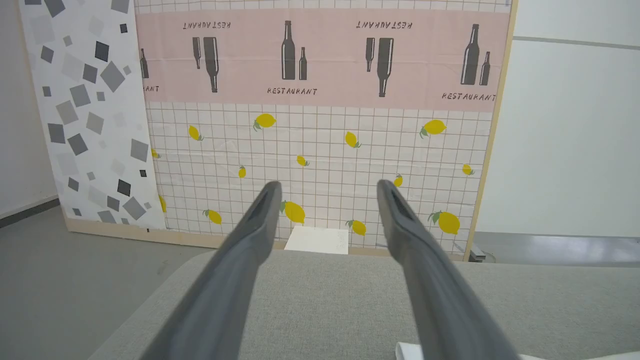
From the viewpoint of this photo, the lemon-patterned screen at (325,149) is 910 mm away.
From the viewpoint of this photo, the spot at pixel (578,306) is 318 mm away.
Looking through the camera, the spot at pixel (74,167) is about 1049 mm away.
